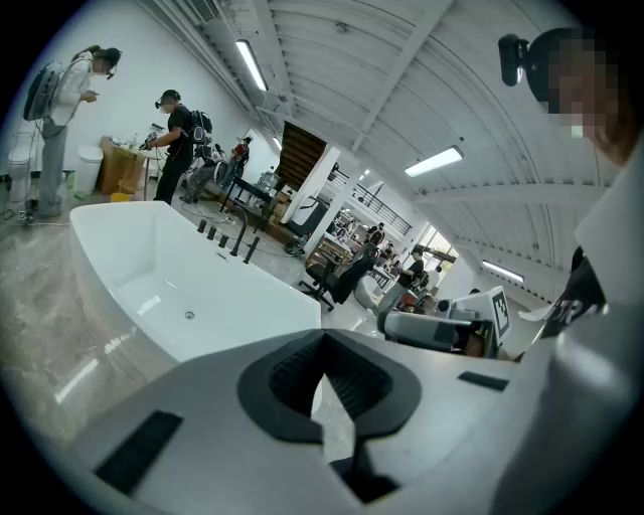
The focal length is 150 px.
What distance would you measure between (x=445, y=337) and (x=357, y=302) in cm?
311.6

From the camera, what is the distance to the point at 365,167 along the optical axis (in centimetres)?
289.4

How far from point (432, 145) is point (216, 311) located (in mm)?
2930

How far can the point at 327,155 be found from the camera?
3107 mm

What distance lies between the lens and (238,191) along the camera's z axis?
10.153 feet

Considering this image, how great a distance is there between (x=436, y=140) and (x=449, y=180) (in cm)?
80.2

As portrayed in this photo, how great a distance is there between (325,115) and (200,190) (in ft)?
8.976

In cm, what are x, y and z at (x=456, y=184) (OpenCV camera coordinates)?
(212.9, -114.2, 181.0)

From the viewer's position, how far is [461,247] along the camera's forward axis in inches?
129.09

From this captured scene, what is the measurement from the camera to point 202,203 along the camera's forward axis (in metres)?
2.492

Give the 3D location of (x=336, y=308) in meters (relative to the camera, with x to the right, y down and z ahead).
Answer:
(0.228, 0.813, 2.296)

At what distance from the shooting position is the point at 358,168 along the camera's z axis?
9.613 ft

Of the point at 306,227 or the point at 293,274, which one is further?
the point at 306,227

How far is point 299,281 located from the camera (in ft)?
7.720

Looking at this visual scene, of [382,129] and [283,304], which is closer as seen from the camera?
[283,304]

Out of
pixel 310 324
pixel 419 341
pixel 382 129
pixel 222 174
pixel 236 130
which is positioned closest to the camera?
pixel 419 341

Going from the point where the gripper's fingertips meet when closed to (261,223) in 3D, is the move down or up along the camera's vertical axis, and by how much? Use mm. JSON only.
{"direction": "up", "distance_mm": 762}

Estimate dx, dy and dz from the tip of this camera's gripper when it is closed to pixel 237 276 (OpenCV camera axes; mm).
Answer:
(-515, 66, 737)

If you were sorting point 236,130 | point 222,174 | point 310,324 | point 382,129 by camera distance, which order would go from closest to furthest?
point 310,324 → point 382,129 → point 222,174 → point 236,130

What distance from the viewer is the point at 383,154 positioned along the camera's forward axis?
2492mm

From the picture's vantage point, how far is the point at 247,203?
3.128m

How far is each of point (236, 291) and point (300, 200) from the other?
3120 mm

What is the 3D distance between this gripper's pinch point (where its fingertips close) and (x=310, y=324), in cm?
76.9

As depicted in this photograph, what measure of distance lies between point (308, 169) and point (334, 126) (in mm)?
1698

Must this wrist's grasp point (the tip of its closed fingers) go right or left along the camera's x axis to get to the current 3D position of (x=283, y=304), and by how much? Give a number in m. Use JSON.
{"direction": "left", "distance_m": 0.239}

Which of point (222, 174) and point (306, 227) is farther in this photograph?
point (306, 227)

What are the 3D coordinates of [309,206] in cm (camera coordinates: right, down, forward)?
(-30.4, -120.9, 357.6)
